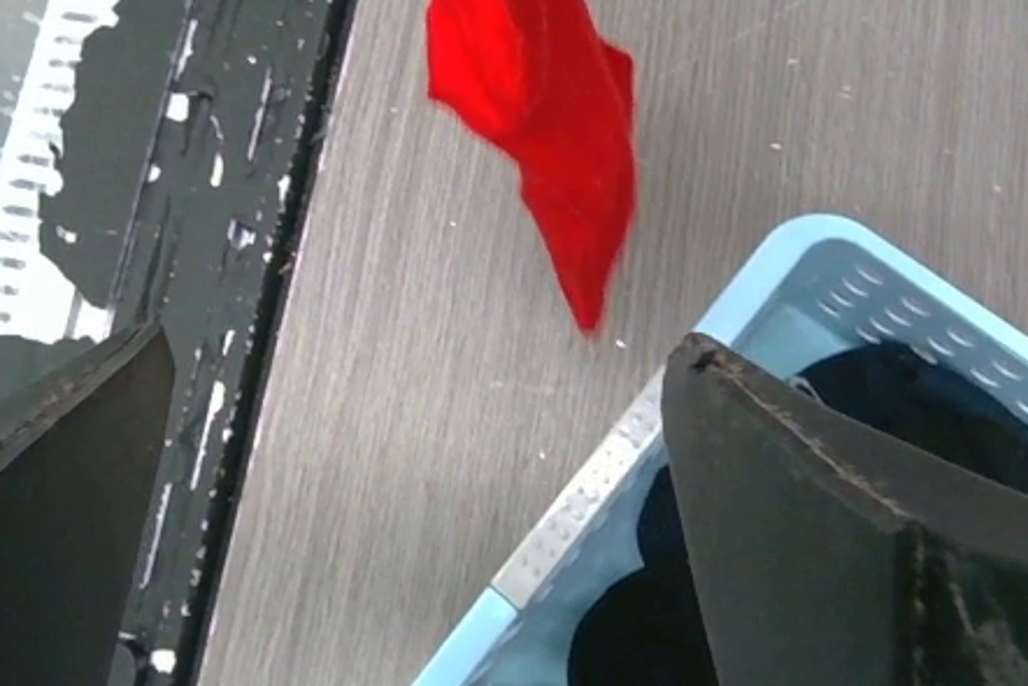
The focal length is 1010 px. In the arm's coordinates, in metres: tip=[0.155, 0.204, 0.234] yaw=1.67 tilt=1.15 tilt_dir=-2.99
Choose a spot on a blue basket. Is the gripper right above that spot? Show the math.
Blue basket: pixel (833, 291)
Spot straight below the gripper: (491, 449)
Error right in the image ≈ 0.112 m
Error up in the image ≈ 0.045 m
Image right, in the arm's axes = (cos(yaw), sin(yaw)) = (cos(1.67), sin(1.67)) = (-0.099, 0.995)
Image up, in the arm's axes = (-sin(yaw), cos(yaw)) = (-0.995, -0.099)
Move = error right * image right + error up * image up = 0.112 * (-0.099, 0.995) + 0.045 * (-0.995, -0.099) = (-0.056, 0.107) m
Goal = tip + move = (0.155, 0.204) + (-0.056, 0.107) = (0.099, 0.311) m
Length of the move = sqrt((-0.056)^2 + 0.107^2) = 0.121 m
Lined up (within 0.02 m)? 0.121 >= 0.02, so no
